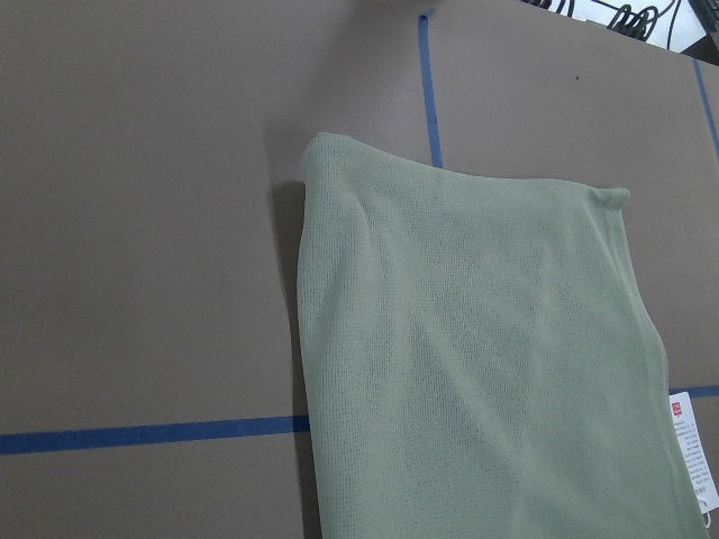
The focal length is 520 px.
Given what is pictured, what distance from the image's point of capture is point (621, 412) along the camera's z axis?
0.43 metres

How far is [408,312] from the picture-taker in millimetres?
377

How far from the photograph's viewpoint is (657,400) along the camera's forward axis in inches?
17.70

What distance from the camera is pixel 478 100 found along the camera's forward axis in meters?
0.47

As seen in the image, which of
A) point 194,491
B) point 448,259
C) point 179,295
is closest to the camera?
point 194,491

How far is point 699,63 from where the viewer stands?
0.65 metres

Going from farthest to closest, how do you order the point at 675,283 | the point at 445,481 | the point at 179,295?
the point at 675,283 > the point at 445,481 > the point at 179,295

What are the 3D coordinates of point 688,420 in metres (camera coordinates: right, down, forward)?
(0.296, 0.133, 0.469)

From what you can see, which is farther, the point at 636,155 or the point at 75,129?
the point at 636,155

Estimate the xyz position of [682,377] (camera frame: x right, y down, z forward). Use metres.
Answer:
(0.298, 0.097, 0.481)

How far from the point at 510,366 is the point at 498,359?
0.01m

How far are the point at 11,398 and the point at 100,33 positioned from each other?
23.5 centimetres

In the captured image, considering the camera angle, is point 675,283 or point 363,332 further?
point 675,283

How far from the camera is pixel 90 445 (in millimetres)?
277

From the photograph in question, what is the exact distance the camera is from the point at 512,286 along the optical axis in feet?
1.39

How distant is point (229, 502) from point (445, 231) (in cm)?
24.5

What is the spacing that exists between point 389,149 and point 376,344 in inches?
6.19

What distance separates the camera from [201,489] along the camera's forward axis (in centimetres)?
29.2

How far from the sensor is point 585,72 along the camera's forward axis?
545 mm

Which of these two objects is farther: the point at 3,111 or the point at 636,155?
the point at 636,155

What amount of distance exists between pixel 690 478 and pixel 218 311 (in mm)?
417

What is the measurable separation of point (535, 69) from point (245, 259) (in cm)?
35.8

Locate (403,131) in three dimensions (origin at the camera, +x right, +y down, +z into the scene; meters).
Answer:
(0.036, -0.114, 0.425)
